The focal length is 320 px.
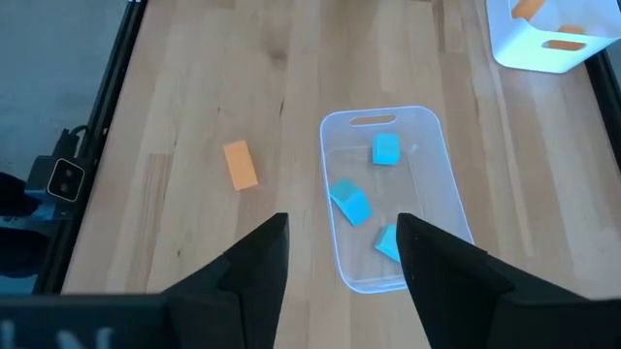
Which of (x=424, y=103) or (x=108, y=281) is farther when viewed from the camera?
(x=424, y=103)

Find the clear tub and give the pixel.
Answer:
(393, 195)

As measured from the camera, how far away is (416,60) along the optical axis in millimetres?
494

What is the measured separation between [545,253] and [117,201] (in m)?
0.551

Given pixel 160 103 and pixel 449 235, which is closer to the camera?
pixel 449 235

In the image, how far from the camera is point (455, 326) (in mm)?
67

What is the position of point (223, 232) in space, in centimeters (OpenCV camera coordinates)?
(-10.6, 7.5, 38.8)

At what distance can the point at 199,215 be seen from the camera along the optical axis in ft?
1.291

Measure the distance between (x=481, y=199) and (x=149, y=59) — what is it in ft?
1.712

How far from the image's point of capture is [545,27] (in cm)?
52.1

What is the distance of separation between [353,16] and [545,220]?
0.417 metres

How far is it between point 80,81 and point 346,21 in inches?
56.40

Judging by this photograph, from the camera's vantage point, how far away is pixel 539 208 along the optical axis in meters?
0.417

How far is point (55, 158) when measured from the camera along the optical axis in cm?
35.5

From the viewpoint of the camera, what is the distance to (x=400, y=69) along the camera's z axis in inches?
19.18

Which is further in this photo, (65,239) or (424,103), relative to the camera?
(424,103)

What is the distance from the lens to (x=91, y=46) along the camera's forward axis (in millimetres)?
1482

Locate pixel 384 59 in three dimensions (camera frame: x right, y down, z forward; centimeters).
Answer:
(12.0, -17.7, 49.2)
